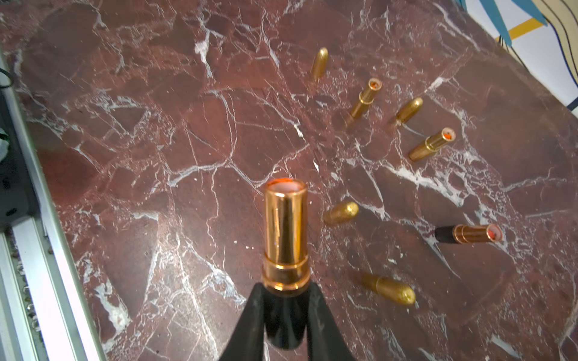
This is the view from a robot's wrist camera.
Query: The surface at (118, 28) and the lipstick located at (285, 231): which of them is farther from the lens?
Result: The surface at (118, 28) is the more distant one.
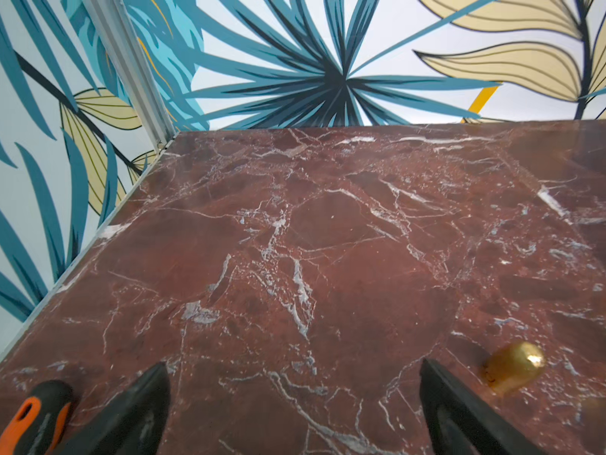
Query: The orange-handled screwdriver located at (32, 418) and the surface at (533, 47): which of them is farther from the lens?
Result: The surface at (533, 47) is the more distant one.
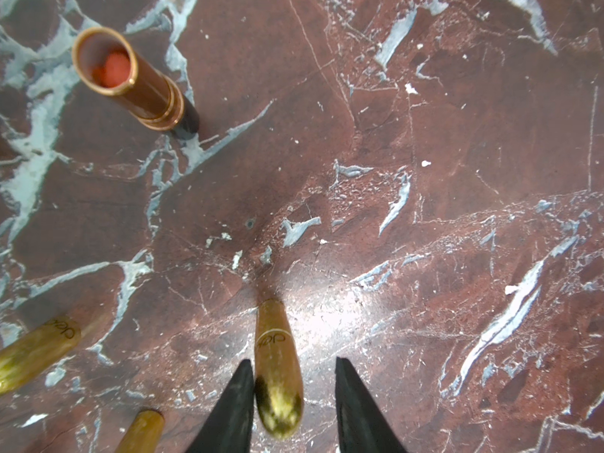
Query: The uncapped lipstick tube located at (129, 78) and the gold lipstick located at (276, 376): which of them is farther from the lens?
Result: The gold lipstick is the more distant one.
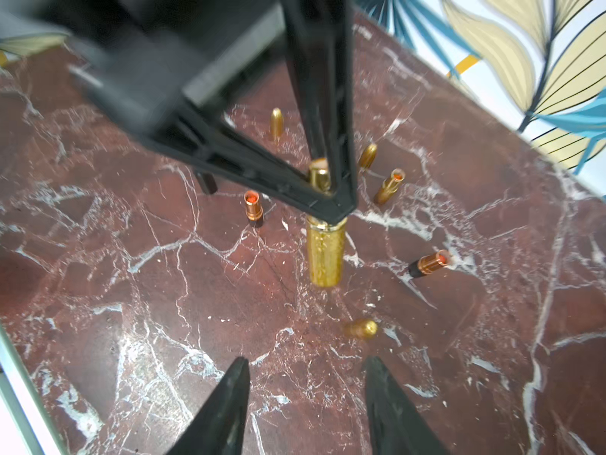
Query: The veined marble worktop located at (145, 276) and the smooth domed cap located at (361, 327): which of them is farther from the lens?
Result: The veined marble worktop is the more distant one.
